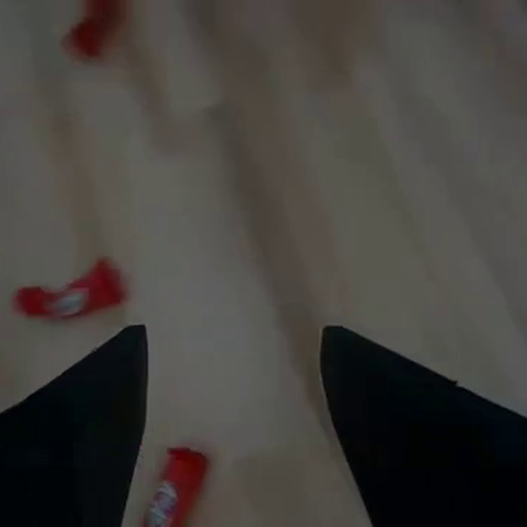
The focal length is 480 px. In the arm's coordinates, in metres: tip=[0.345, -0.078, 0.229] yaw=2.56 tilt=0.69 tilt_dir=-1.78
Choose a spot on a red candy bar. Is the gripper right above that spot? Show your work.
Red candy bar: pixel (182, 480)
Where the gripper would land: (306, 382)
Error right in the image ≈ -0.084 m
Error up in the image ≈ -0.065 m
Image right, in the arm's axes = (cos(yaw), sin(yaw)) = (cos(2.56), sin(2.56)) = (-0.836, 0.549)
Image up, in the arm's axes = (-sin(yaw), cos(yaw)) = (-0.549, -0.836)
Move = error right × image right + error up × image up = -0.084 × (-0.836, 0.549) + (-0.065) × (-0.549, -0.836) = (0.106, 0.008) m
Goal = tip + move = (0.345, -0.078) + (0.106, 0.008) = (0.451, -0.070) m
Length of the move = √(0.106² + 0.008²) = 0.106 m
Lined up (within 0.02 m)? 0.106 ≥ 0.02, so no
